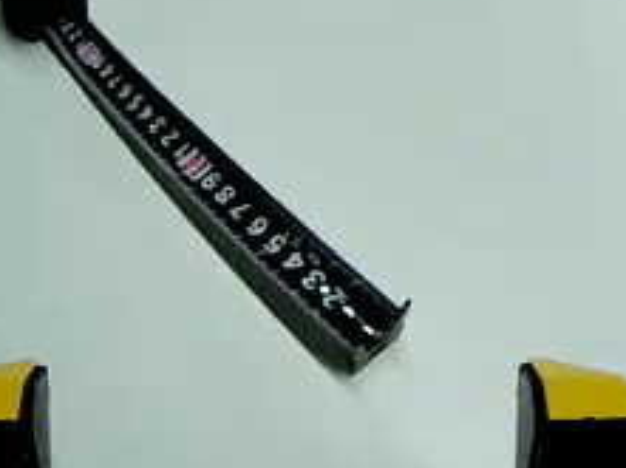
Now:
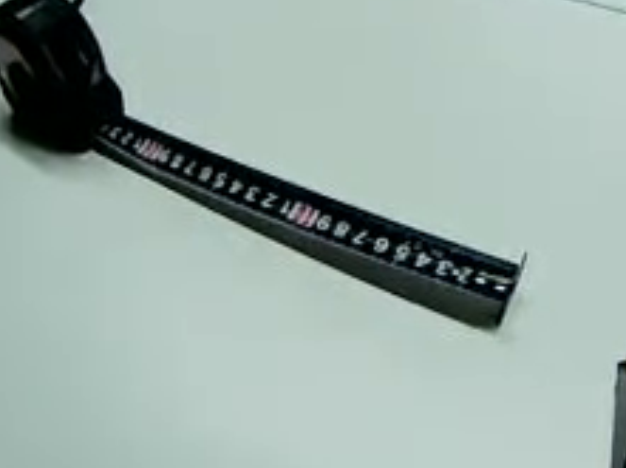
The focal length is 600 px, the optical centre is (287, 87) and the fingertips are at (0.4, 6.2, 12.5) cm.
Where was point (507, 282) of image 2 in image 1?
[378, 329]
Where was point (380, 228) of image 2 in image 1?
[266, 207]
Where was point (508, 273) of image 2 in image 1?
[384, 316]
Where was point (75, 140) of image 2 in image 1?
[29, 28]
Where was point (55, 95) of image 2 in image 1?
out of view
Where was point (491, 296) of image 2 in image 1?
[351, 338]
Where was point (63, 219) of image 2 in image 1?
out of view
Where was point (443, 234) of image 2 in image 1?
[328, 240]
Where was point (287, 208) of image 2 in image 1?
[182, 152]
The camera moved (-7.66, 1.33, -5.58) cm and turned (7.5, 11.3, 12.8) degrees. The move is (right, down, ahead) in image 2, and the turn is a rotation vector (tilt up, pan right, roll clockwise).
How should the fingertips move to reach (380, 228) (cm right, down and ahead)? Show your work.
Match in image 1: (266, 207)
Lens distortion: small
Without the rotation = (266, 207) rotated by (-7.5, -11.3, -12.8) degrees = (181, 310)
Shift in x = 181 − 380 = -199 px
Pixels from centre = 181 − 287 = -106 px
Depth = (focal length × move right − pixels from centre × move ahead) ÷ shift = (600 × (-7.66) − (-106) × (-5.58)) ÷ (-199) = (-4596 − 591.48) ÷ (-199) = -5187.48 ÷ (-199) = 26.1 cm
Right of the camera ≈ 4.2 cm
Down from the camera ≈ 6.3 cm
From the fingertips = (right, down, depth) − fingertips = (4.2, 6.3, 26.1) − (0.4, 6.2, 12.5) = (3.8, 0.1, 13.6) cm
Between the fingers? no
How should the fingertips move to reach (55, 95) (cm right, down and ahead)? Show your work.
Match in image 1: out of view, so can't triangulate
Depth ≈ 32.0 cm
Right of the camera ≈ -13.1 cm
Down from the camera ≈ 0.4 cm
From the fingertips = (right, down, depth) − fingertips = (-13.1, 0.4, 32.0) − (0.4, 6.2, 12.5) = (-13.5, -5.8, 19.5) cm
Between the fingers? no
